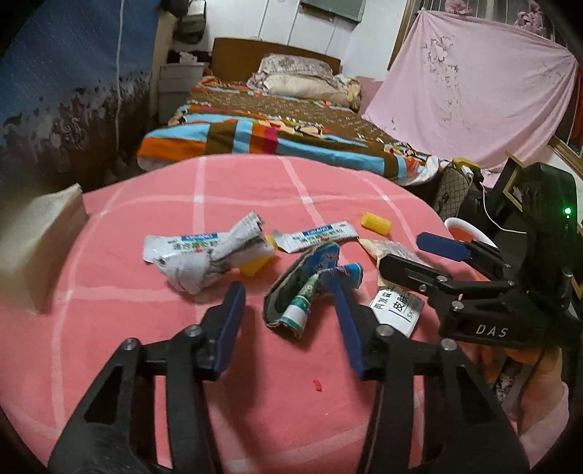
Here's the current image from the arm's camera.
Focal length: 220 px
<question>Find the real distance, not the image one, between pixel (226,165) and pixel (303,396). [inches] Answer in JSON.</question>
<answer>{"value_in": 9.7}</answer>
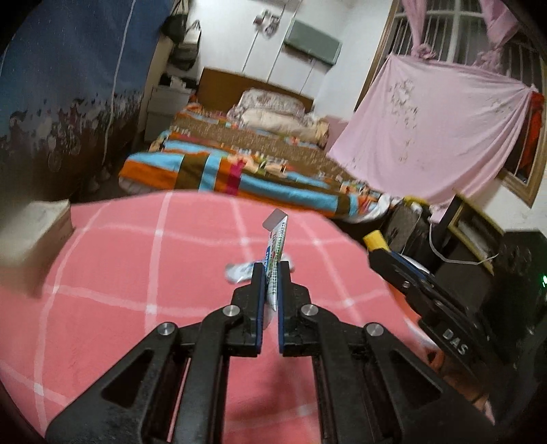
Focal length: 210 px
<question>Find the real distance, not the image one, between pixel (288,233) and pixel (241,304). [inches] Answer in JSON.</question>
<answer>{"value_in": 8.7}</answer>
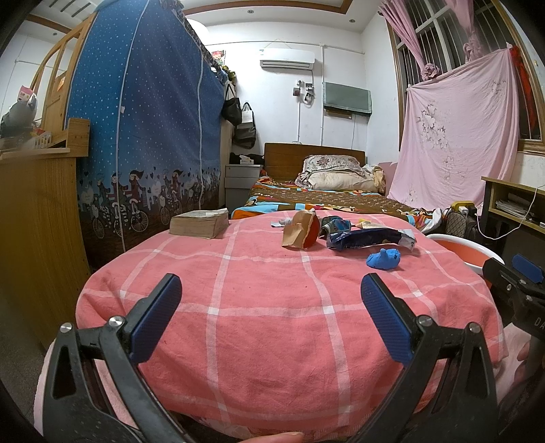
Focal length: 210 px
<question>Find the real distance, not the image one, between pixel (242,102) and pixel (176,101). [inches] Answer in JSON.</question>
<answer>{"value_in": 77.9}</answer>
